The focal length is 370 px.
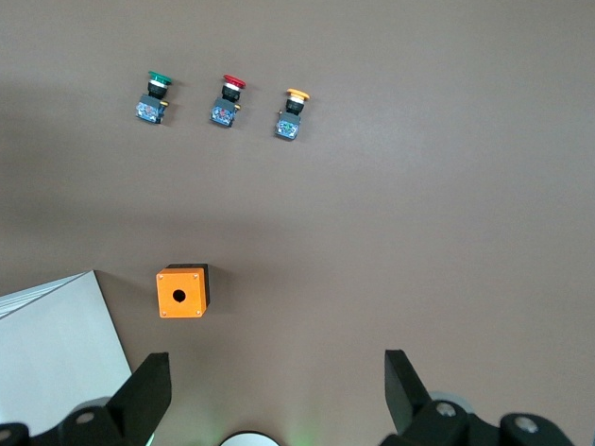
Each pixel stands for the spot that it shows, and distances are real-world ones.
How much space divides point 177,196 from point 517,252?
2.051 feet

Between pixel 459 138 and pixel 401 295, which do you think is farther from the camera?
pixel 401 295

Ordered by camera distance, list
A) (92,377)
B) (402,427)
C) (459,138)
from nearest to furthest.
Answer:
(402,427) < (92,377) < (459,138)

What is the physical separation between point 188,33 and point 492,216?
24.23 inches

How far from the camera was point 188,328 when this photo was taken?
2.253 ft

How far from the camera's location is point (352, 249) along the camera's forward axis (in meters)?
0.663

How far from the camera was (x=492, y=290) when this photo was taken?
674 millimetres

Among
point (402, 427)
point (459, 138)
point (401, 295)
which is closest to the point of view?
point (402, 427)

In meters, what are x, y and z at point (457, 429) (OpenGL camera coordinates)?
(0.042, -0.055, -0.095)

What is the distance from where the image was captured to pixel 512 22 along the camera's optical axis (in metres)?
0.601

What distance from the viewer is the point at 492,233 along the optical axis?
65.7cm

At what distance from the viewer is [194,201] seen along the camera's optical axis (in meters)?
0.650

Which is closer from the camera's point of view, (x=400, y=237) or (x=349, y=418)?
(x=400, y=237)

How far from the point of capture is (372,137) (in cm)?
63.2

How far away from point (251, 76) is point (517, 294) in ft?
2.044

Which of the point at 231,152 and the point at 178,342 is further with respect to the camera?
the point at 178,342

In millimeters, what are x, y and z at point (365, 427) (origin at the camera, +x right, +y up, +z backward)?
(134, -407, -719)

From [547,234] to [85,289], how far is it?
0.826 m

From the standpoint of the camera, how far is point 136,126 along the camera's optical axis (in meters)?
0.630

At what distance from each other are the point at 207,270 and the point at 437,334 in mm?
449

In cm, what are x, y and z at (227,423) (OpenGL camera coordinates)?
(-13.9, -39.7, -71.9)

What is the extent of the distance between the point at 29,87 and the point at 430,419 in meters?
0.769

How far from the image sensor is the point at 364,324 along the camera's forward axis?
2.247ft
